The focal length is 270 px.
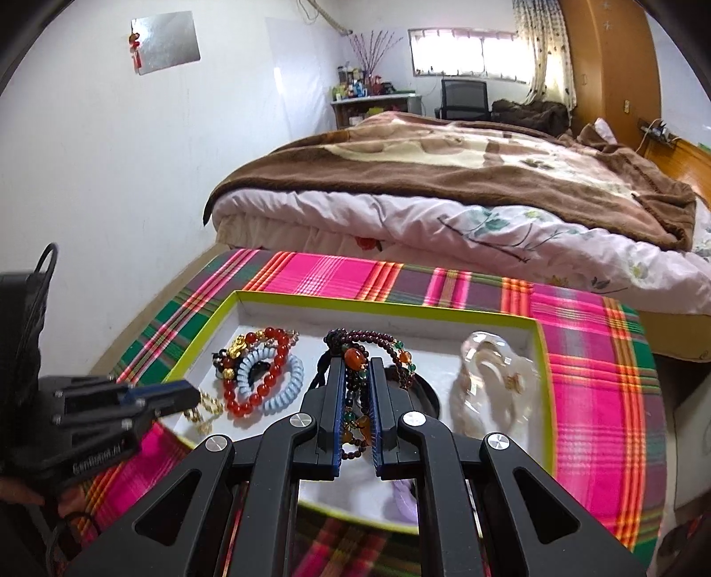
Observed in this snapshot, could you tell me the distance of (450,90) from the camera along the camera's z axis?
1.83m

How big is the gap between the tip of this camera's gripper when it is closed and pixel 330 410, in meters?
0.05

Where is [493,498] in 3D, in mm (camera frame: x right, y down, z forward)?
(36, 52, 49)

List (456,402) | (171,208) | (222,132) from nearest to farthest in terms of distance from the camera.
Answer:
(456,402)
(171,208)
(222,132)

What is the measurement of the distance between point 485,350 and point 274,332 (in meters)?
0.17

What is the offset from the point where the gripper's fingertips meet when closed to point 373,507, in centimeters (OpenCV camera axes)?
(1.1, 9.0, 0.0)

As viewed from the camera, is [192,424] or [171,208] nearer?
[192,424]

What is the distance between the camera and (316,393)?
9.5 cm

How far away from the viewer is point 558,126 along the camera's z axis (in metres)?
1.40

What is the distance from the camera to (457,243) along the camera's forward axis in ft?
1.60

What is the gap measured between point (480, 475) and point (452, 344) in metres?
0.15

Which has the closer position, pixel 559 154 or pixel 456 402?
pixel 456 402

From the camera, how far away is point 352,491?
0.14 m

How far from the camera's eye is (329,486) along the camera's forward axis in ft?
0.47

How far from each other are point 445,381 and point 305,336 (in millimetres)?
127

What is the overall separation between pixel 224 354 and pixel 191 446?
90mm

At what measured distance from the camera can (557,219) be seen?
0.44 meters

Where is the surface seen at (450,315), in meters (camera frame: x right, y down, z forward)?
(0.074, 0.014, 0.201)

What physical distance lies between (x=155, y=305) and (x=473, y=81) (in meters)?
2.92

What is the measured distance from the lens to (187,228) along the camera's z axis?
123.6 centimetres

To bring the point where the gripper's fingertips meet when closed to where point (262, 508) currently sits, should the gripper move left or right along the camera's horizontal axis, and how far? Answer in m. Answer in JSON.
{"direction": "left", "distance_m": 0.021}

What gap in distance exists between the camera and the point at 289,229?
0.67 m

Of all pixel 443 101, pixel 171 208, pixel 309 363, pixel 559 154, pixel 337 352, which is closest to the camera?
pixel 337 352

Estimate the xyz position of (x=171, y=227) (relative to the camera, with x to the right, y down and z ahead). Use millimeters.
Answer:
(-934, -360, 1141)

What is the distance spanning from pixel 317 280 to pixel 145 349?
236mm

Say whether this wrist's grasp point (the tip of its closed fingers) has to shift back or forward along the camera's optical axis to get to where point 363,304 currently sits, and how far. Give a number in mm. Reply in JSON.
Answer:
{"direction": "forward", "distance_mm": 92}

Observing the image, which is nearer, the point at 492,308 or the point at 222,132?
the point at 492,308
